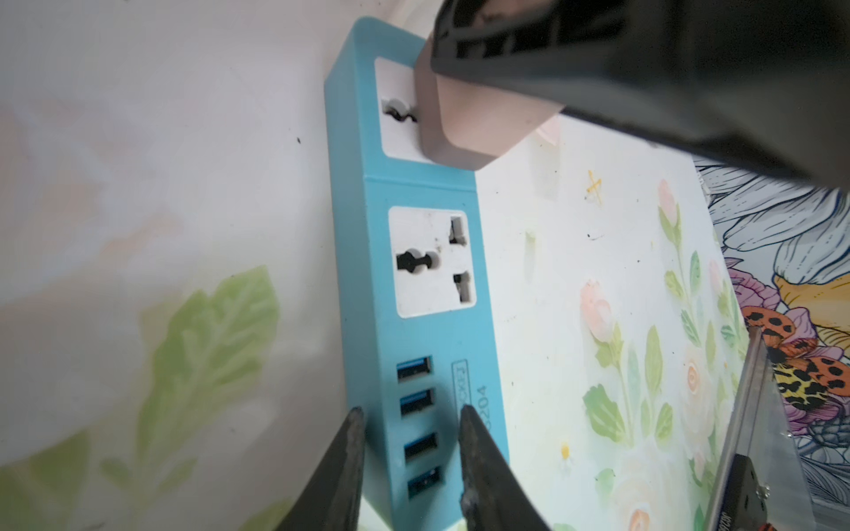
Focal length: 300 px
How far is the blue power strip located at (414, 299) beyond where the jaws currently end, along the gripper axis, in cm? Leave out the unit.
1.8

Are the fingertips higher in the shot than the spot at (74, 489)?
yes

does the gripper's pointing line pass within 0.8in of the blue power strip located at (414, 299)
no

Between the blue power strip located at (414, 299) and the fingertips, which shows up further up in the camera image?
the blue power strip located at (414, 299)

